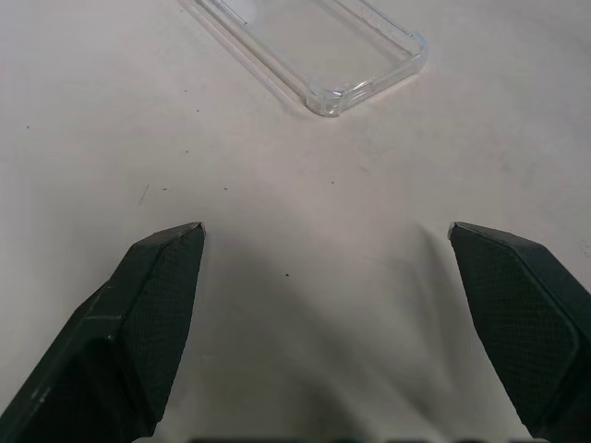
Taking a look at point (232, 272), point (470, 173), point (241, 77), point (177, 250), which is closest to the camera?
point (177, 250)

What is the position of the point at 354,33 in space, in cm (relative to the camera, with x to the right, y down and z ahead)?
(2.7, -8.8, 16.9)

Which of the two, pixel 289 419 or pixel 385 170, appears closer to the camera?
pixel 289 419

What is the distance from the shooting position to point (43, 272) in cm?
10.4

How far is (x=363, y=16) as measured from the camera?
17.7cm

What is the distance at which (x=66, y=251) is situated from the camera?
0.107 meters

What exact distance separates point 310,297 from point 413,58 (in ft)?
0.395

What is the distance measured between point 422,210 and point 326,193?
3.2cm

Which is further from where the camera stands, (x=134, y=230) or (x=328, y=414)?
(x=134, y=230)

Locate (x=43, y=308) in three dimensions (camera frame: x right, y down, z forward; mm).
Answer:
(-69, 24, 98)

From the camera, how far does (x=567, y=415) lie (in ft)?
0.197

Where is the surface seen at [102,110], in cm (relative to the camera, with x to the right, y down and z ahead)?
(-7.4, -4.3, 13.9)

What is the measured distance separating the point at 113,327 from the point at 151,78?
122mm

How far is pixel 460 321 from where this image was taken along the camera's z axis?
100mm

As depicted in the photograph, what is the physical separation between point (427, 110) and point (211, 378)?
12.4cm

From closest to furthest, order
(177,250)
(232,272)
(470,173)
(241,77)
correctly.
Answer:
(177,250) < (232,272) < (470,173) < (241,77)

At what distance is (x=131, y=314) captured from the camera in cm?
6.1

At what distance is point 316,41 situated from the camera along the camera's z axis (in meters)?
0.165

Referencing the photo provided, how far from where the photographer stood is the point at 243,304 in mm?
101

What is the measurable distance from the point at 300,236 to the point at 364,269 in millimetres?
22

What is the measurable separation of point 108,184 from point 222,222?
4.2 centimetres

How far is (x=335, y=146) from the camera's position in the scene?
13.3cm

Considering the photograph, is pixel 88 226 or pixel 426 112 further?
pixel 426 112
